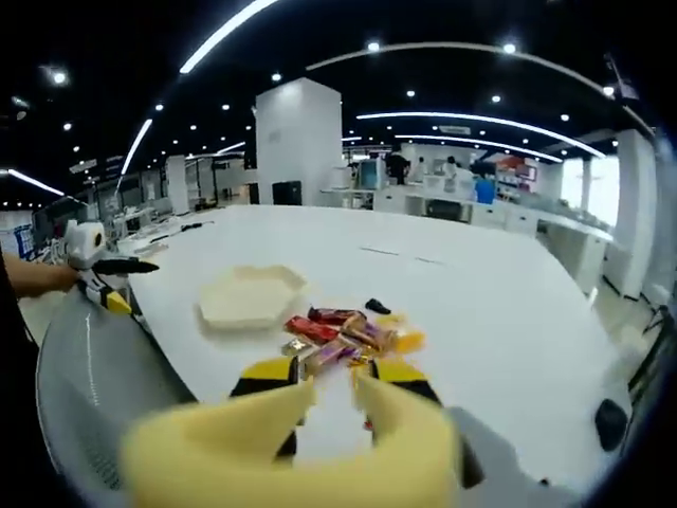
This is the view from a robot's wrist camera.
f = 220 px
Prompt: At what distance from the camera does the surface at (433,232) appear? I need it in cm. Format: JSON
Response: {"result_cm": 83.2}

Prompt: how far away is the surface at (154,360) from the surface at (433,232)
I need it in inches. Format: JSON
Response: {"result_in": 37.6}

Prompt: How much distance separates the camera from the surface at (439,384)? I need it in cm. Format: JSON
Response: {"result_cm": 22.0}

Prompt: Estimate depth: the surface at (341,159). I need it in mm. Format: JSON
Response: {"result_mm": 3542}

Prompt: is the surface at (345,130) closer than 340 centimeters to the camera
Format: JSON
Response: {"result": false}

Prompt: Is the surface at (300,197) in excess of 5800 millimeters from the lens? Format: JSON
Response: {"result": false}

